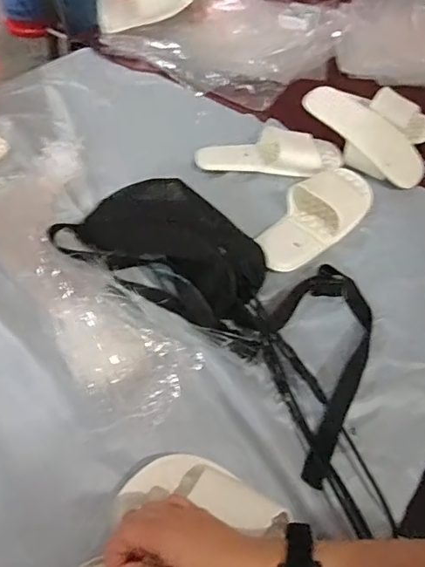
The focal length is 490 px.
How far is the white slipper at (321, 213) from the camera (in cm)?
71.9
